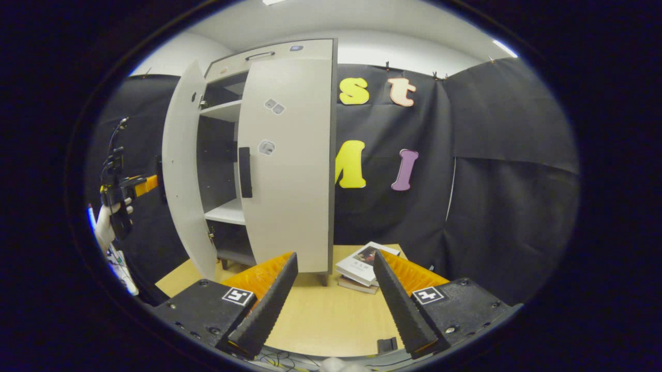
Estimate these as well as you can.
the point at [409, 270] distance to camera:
3.9 inches
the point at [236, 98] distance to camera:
23.6 inches
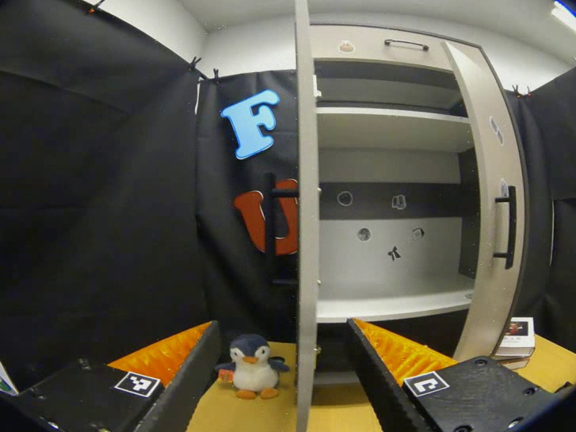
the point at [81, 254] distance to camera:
20.9 inches
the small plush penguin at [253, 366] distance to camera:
23.3 inches
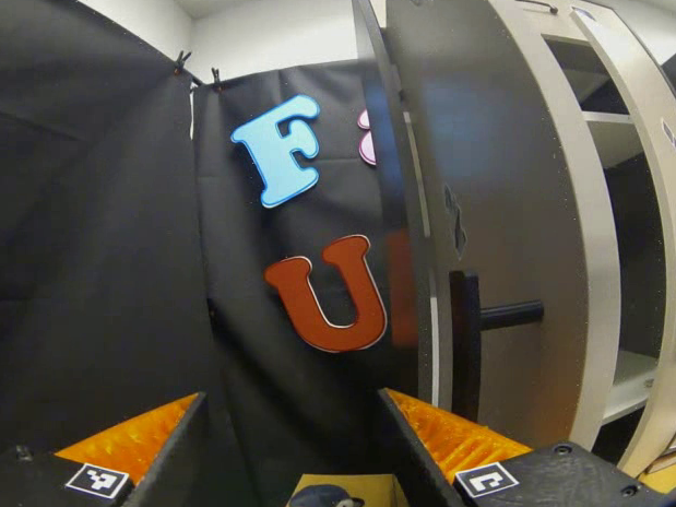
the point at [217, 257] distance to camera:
34.4 inches
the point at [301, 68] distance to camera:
35.0 inches
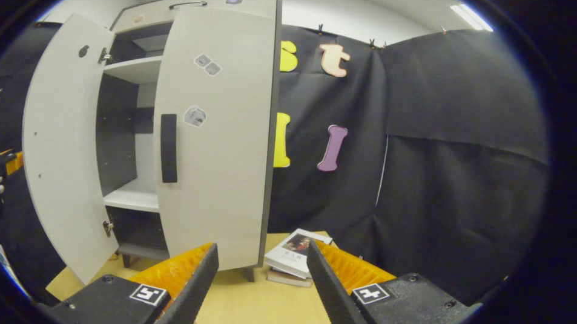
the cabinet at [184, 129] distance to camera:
14.2 inches
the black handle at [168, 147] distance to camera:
13.1 inches
